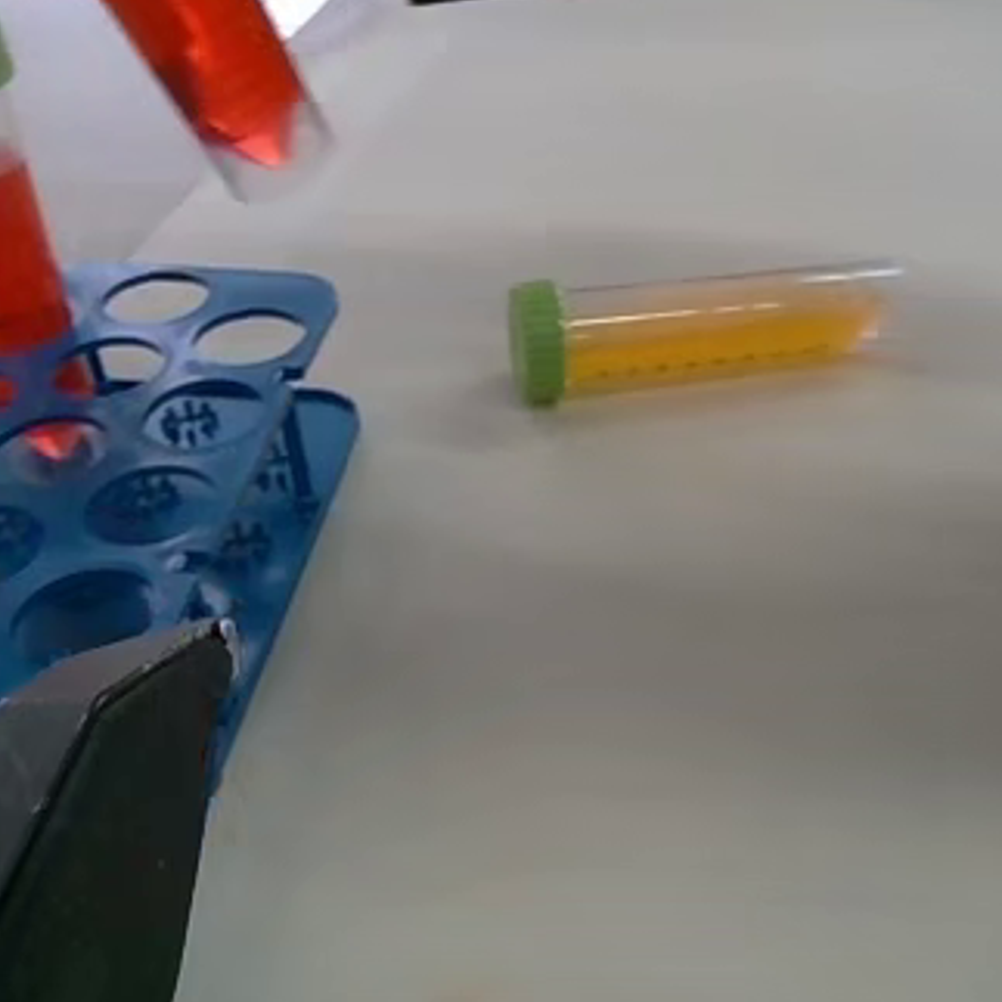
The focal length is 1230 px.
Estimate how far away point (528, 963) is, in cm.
23.0
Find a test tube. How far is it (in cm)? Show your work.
Position in the image: (625, 336)
Endpoints: (703, 281), (708, 380)
Size in pixels = sqrt((708 - 703)^2 + (380 - 281)^2) = 99 px
Actual size ≈ 3.0 cm
Depth = focal length * actual size / size in pixels = 1230 * 3.0 / 99 = 37.3 cm
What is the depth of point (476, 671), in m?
0.287
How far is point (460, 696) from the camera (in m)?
0.282
